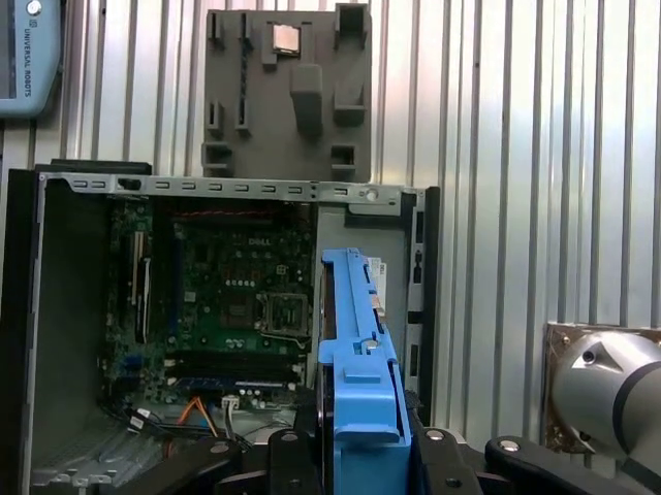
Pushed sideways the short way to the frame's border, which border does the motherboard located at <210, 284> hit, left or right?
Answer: left
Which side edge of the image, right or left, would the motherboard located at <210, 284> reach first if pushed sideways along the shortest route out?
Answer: left
